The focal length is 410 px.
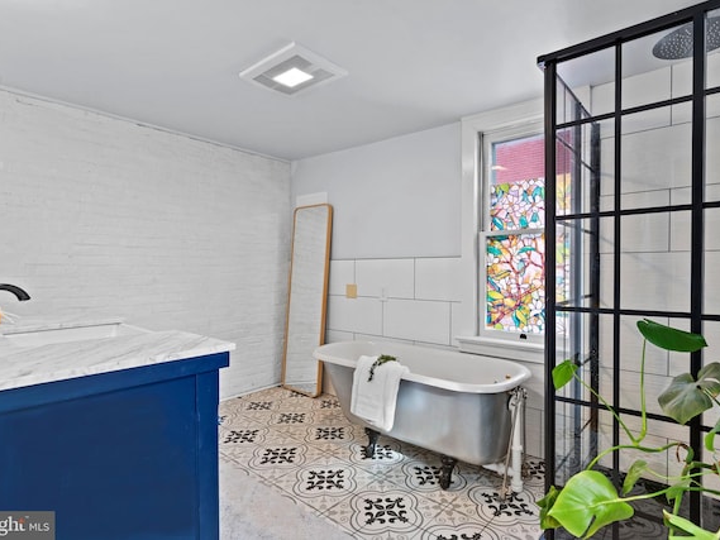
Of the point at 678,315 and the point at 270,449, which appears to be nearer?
the point at 678,315

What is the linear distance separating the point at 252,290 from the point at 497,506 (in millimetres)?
2730

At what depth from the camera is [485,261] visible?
9.62 feet

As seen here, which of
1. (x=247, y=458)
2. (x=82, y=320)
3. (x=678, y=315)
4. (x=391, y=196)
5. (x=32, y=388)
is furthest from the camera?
(x=391, y=196)

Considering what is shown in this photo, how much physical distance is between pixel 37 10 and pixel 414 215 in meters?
2.47

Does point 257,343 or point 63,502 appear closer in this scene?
point 63,502

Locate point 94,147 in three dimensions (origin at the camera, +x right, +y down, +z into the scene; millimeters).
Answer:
(-1879, -870, 2975)

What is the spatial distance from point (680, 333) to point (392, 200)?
2.61 m

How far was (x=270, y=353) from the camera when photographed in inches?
161

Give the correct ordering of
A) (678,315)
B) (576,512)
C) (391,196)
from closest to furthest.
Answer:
(576,512)
(678,315)
(391,196)

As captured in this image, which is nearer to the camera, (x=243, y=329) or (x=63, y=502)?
(x=63, y=502)

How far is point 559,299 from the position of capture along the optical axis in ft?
5.16

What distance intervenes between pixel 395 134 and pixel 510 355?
195 cm

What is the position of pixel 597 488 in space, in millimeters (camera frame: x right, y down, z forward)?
(444, 408, 756)

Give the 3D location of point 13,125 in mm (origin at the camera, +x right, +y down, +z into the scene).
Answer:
(-2173, -906, 2652)

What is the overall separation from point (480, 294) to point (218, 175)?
8.09 feet

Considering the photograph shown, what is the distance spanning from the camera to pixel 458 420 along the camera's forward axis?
223cm

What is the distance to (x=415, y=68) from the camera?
2.27 meters

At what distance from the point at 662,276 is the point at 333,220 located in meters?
2.82

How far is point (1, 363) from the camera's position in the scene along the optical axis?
1103 millimetres

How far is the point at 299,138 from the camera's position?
3.53m

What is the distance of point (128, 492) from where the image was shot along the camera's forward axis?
1.17 m

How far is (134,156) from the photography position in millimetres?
3175
